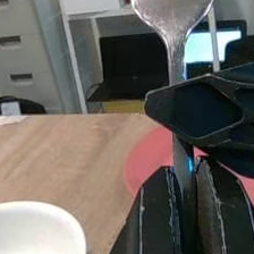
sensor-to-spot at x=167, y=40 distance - 12.5 cm.
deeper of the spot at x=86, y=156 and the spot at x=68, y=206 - The spot at x=86, y=156.
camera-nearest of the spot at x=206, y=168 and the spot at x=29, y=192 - The spot at x=206, y=168.
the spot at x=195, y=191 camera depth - 10.5 cm.
